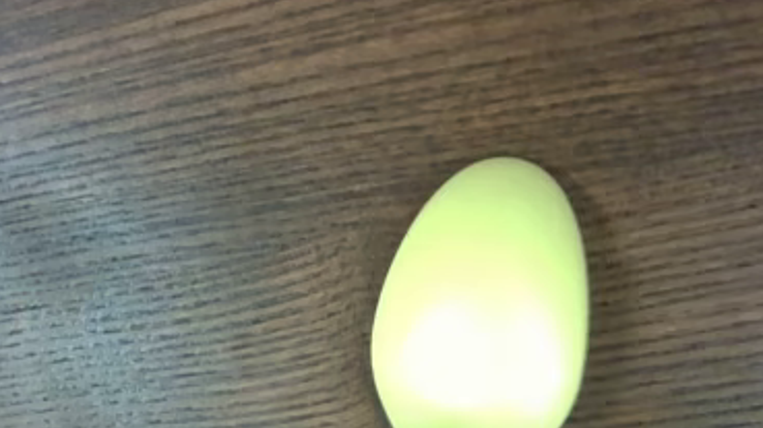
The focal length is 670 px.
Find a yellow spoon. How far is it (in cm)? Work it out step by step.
Position in the image: (478, 346)
Edges: (389, 418), (563, 418)
Apparent size = 563 - 389 = 174 px
Actual size ≈ 2.7 cm
Distance from the camera = focal length · actual size / apparent size = 670 · 2.7 / 174 = 10.4 cm
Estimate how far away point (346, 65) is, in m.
0.114
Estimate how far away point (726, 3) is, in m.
0.101
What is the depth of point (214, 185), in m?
0.120
